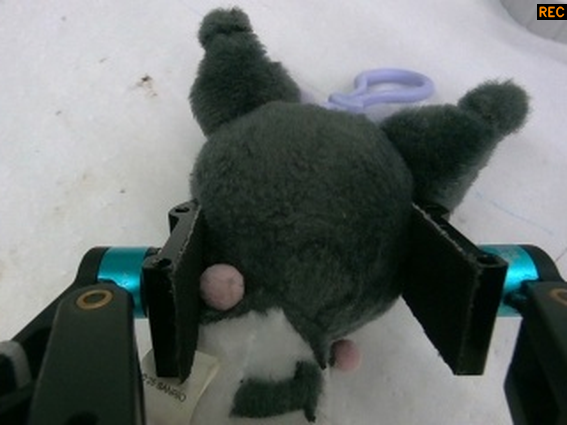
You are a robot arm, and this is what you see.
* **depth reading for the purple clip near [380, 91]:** 146 mm.
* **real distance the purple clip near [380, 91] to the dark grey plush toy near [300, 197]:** 93 mm.
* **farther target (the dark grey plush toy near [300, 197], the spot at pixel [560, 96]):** The spot at pixel [560, 96].
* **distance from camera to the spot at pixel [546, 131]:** 136 mm.
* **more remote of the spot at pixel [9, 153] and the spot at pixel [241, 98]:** The spot at pixel [9, 153].
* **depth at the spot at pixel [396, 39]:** 154 mm.
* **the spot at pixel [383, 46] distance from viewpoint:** 154 mm.
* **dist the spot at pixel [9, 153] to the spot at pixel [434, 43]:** 187 mm.
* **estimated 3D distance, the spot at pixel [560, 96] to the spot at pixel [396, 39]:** 61 mm.
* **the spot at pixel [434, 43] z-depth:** 151 mm.
